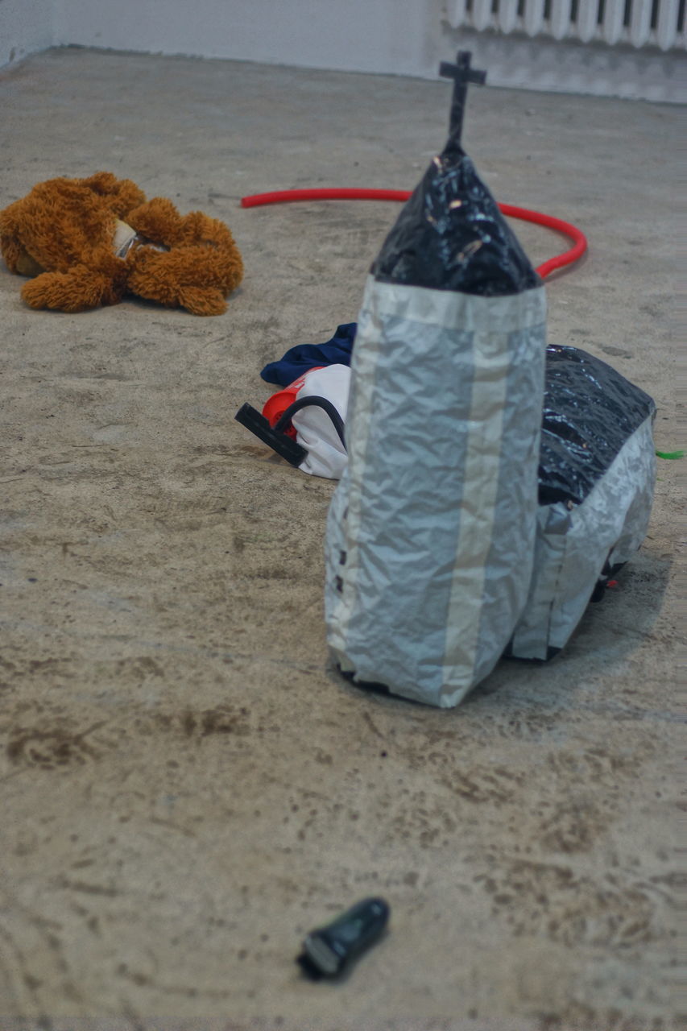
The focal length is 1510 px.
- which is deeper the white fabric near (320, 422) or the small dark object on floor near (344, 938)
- The white fabric
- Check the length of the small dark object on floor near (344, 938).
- 0.10 m
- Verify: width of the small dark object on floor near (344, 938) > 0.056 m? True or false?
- False
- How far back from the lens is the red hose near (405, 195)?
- 3.44 m
